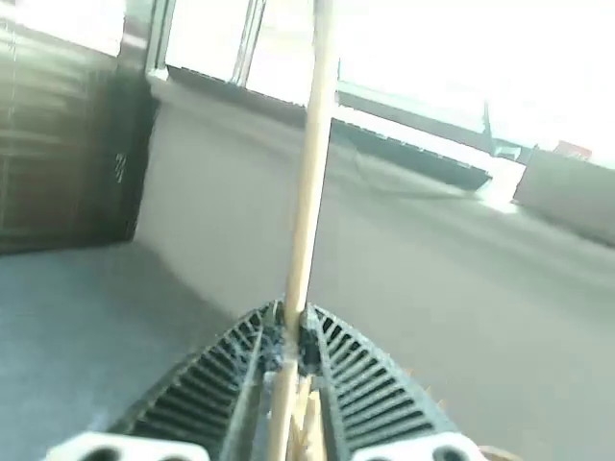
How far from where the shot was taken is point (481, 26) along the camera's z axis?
2.385 ft

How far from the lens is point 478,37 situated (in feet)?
2.415

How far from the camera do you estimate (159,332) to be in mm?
550

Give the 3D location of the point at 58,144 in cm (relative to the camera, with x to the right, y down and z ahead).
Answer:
(-35.7, -11.9, 59.6)

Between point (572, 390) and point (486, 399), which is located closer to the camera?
point (572, 390)

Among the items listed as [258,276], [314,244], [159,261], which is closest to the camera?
[314,244]

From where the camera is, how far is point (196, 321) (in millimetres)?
595

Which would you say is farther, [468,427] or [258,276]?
[258,276]

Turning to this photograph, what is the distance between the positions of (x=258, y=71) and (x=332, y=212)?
0.470 m

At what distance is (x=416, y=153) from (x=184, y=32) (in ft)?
1.387

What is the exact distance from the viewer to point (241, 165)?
587 millimetres

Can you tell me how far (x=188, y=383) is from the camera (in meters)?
0.091

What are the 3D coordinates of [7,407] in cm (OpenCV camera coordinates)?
(-27.8, 15.8, 38.4)

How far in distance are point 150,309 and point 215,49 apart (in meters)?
0.420

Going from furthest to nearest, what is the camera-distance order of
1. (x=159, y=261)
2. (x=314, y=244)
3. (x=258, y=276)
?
(x=159, y=261) → (x=258, y=276) → (x=314, y=244)

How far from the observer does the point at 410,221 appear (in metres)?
0.455

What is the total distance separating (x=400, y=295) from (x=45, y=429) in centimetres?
35.5

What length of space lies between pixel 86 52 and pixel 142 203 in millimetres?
245

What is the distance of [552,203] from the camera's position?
0.361m

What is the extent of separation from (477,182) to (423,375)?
0.690 feet

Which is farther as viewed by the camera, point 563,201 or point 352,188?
point 352,188

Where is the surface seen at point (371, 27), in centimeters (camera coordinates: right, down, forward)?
(10.3, -39.6, 84.4)

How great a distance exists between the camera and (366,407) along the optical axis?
88mm
